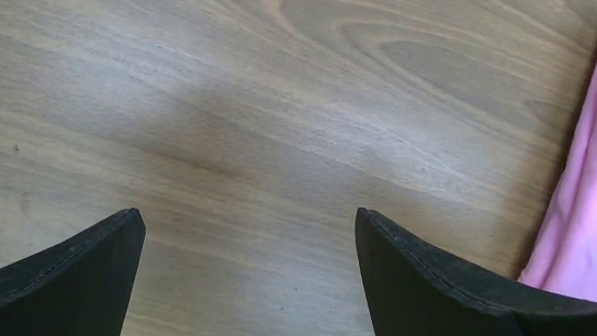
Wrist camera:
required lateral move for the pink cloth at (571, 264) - Right.
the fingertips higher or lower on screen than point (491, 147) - Lower.
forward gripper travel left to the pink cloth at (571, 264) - 0.028 m.
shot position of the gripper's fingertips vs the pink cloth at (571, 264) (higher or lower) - Higher.
